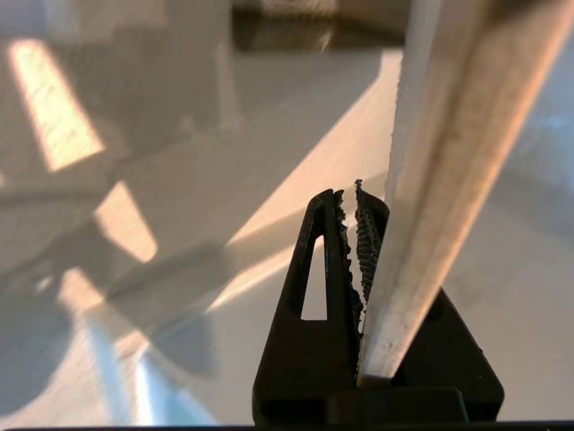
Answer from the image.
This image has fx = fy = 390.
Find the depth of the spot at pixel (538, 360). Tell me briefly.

Estimated at 29.1 cm.

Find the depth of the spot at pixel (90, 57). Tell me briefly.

Estimated at 21.8 cm.

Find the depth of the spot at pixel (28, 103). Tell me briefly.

Estimated at 20.4 cm.

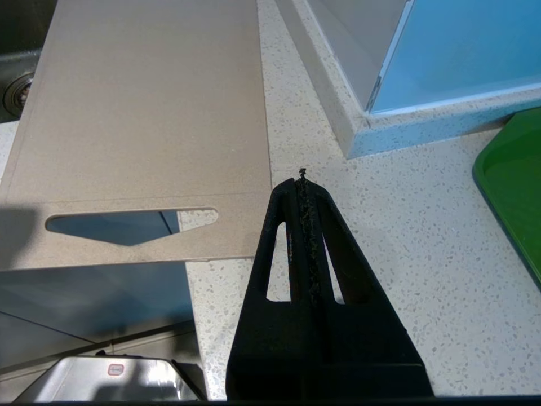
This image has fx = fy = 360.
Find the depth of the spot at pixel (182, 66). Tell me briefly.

Estimated at 41.0 cm.

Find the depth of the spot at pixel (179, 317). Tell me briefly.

Estimated at 105.8 cm.

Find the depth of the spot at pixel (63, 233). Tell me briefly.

Estimated at 33.0 cm.

